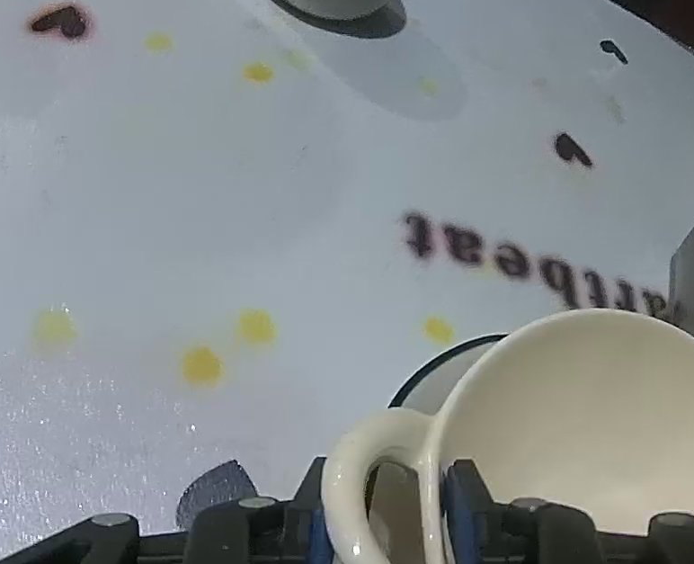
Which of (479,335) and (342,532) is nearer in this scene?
(342,532)

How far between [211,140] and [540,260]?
0.168 metres

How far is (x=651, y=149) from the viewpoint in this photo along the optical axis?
433 mm

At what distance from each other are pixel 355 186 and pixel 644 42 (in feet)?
1.301

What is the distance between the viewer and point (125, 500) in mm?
194

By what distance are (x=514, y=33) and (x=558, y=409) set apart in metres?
0.327

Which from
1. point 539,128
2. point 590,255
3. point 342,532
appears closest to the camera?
point 342,532

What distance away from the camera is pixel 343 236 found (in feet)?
0.931

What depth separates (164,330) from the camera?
0.230m

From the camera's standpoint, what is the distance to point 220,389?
226mm

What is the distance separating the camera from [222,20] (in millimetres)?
333

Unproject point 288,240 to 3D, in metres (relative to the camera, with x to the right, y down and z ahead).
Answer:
(-0.024, -0.017, 0.271)

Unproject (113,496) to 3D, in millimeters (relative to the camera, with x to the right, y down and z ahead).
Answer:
(-73, 65, 193)

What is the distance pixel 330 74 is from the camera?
0.340 meters

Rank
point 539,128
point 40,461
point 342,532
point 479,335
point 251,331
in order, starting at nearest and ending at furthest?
point 342,532 < point 40,461 < point 251,331 < point 479,335 < point 539,128

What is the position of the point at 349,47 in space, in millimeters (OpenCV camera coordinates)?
(0, -130, 358)

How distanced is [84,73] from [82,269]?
0.104m

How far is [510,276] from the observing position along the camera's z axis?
1.016 ft

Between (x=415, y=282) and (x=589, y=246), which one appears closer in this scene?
(x=415, y=282)

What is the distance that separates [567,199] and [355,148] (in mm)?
128

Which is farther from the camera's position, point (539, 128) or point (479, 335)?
point (539, 128)

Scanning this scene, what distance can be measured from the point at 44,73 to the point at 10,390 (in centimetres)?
15.0

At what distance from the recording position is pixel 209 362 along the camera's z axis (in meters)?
0.230
